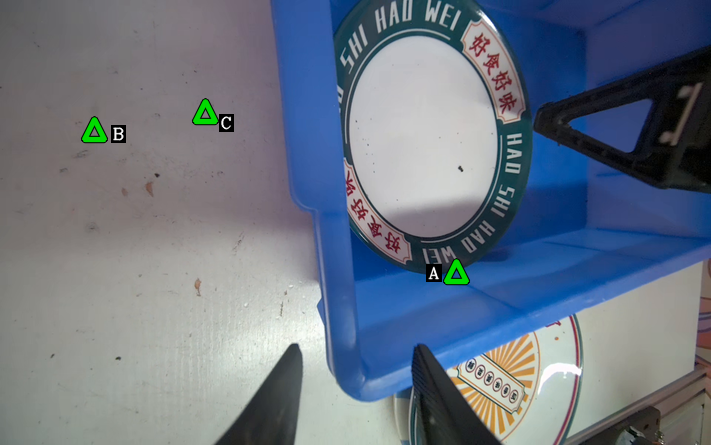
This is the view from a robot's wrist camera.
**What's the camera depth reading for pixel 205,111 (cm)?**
15.8 cm.

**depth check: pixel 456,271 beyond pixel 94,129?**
Yep.

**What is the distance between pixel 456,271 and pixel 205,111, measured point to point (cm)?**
20.4 cm.

